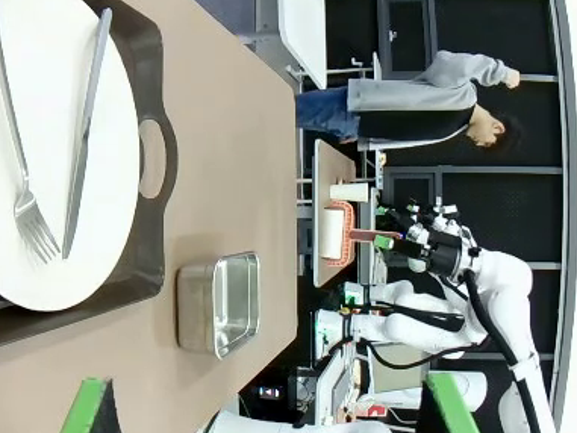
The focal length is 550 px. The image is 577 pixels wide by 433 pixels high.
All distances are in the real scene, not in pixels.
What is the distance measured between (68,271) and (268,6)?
102.1 centimetres

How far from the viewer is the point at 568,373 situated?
4.055 metres

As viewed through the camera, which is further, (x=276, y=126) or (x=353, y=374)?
(x=353, y=374)

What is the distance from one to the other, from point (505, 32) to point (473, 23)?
0.300 m

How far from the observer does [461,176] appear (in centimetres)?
468.5

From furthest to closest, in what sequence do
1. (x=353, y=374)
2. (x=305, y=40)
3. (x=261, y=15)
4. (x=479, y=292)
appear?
(x=353, y=374)
(x=305, y=40)
(x=261, y=15)
(x=479, y=292)

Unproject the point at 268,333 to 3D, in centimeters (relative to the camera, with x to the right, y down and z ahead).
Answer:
(-3.8, 23.0, 106.2)

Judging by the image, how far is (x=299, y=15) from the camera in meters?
1.406

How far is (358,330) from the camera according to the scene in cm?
220.3

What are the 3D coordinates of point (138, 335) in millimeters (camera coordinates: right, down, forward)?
(-162, 128, 570)

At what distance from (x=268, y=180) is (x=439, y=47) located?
4.164 meters

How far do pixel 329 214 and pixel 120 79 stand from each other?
2.292 feet

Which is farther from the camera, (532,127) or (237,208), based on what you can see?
(532,127)

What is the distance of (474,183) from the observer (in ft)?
15.255

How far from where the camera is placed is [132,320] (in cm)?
55.7

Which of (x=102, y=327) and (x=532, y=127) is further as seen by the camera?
(x=532, y=127)

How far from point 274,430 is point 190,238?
1.978 ft

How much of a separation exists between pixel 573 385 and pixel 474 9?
11.082 ft

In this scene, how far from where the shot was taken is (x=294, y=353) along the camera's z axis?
218.0 cm

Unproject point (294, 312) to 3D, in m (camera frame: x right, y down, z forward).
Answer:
(0.015, 0.224, 1.272)

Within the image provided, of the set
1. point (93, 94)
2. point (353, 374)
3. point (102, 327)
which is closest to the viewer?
point (93, 94)

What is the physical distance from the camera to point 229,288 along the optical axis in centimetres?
79.8

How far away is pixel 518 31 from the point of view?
4457 millimetres
